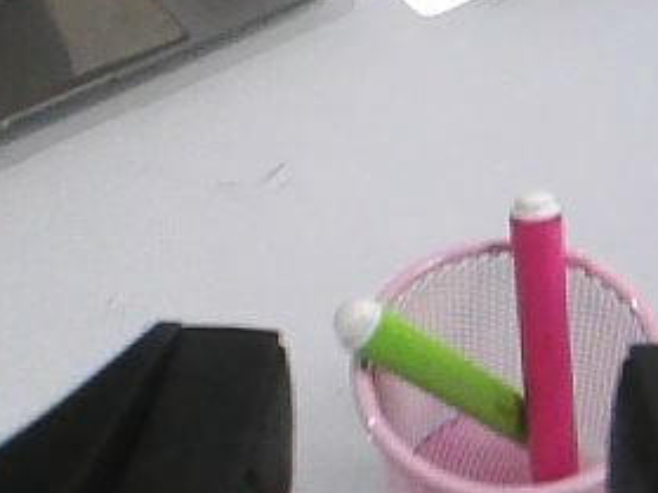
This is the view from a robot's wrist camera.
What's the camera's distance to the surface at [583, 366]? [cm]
Estimated at 36 cm.
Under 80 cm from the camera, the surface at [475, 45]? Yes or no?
Yes.
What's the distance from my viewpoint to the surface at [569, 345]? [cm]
Maybe 35 cm.
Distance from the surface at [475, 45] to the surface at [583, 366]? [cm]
My estimate is 24 cm.
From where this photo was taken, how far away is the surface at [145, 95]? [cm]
Somewhere near 55 cm.
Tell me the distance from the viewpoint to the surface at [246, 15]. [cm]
That's 57 cm.
